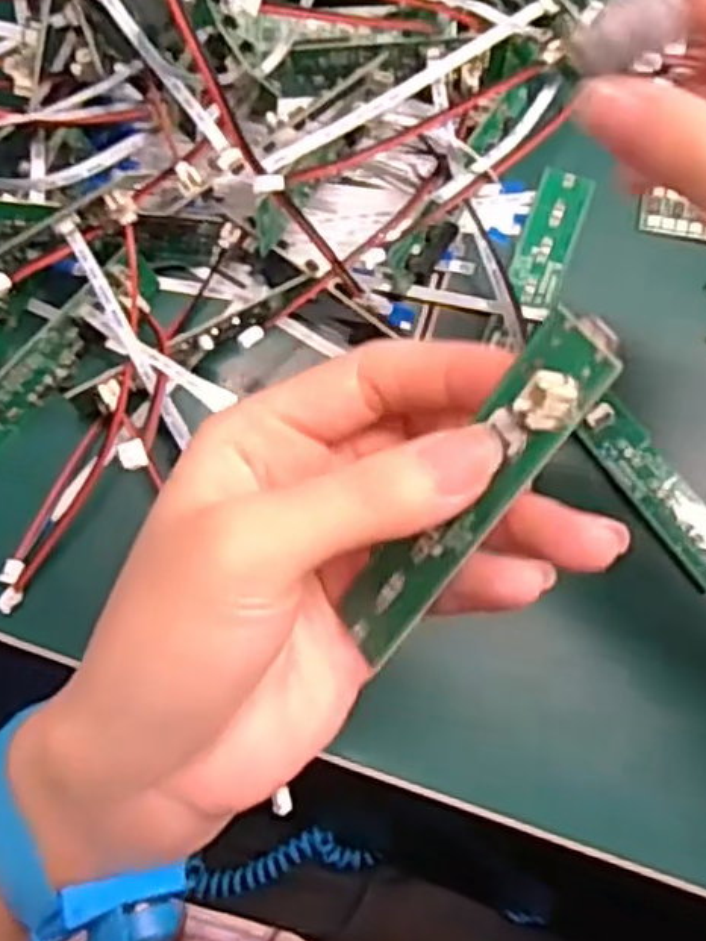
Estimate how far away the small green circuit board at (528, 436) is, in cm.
18.0
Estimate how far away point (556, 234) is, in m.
0.313
